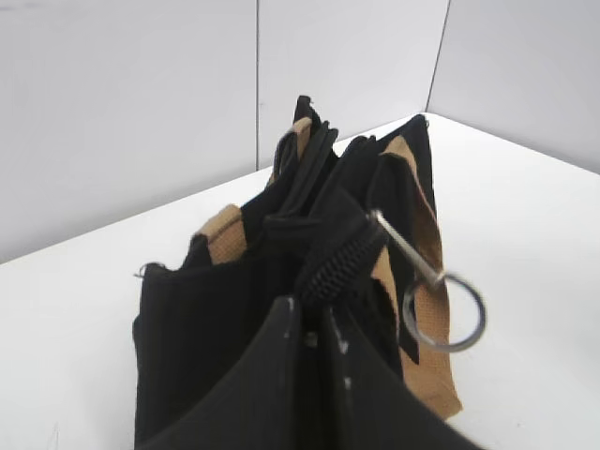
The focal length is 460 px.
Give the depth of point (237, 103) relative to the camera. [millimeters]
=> 568mm
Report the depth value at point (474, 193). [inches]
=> 20.6in
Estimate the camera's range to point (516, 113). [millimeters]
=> 772mm
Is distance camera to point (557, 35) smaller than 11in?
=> No
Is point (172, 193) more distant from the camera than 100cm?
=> No
